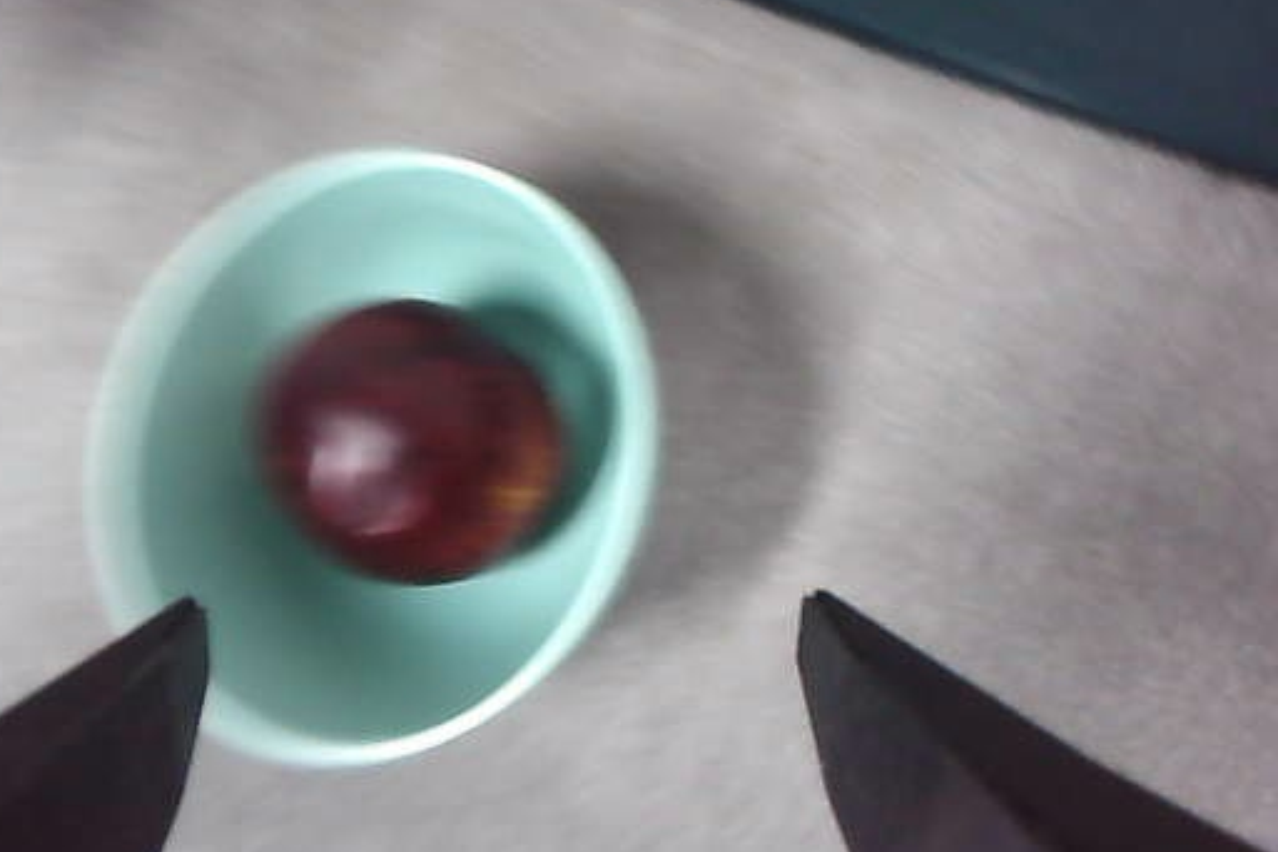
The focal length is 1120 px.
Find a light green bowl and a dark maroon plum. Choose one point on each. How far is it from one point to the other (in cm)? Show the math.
Light green bowl: pixel (340, 666), depth ≈ 23.9 cm
Dark maroon plum: pixel (412, 442), depth ≈ 21.8 cm
Difference across the image ≈ 5.2 cm
Depth difference = 23.9 - 21.8 = 2.1 cm
Total distance = √(difference across the image² + depth difference²) = √(5.2² + 2.1²) = 5.6 cm
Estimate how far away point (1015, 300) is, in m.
0.232
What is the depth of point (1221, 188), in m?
0.222
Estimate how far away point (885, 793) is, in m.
0.100
